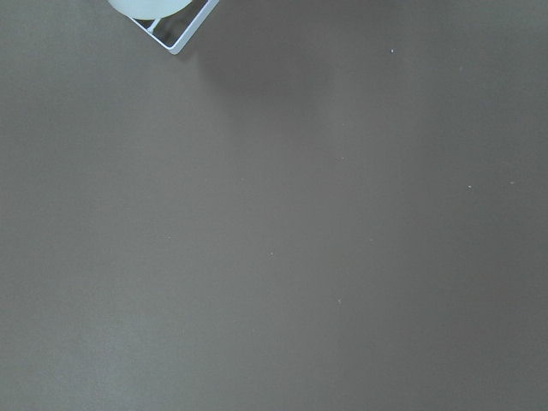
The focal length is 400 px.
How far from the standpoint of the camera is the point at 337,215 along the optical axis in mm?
348

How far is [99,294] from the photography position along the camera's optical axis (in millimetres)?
363

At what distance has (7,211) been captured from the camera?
0.36 meters

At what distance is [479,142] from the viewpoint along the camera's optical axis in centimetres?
33.8

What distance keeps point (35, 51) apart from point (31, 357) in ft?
0.92

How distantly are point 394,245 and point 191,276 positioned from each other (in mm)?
182

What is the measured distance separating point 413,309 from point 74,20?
390 mm

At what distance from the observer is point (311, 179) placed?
1.138 ft

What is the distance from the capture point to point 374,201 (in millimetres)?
346

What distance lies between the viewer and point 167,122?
35.0cm

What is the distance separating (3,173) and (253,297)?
25.2cm

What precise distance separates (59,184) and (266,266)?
0.20 meters

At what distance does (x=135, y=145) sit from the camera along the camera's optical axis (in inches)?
13.88

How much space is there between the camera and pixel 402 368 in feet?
1.16

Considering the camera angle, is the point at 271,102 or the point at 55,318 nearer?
the point at 271,102

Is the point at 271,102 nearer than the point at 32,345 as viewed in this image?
Yes

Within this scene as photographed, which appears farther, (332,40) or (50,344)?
(50,344)

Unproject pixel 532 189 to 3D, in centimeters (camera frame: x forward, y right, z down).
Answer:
(33.8, 21.9, -1.6)

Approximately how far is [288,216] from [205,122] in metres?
0.11

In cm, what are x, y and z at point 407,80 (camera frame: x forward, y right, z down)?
(33.8, 11.2, -10.8)

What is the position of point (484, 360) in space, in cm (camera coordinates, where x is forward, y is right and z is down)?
(34.9, 18.5, 13.5)
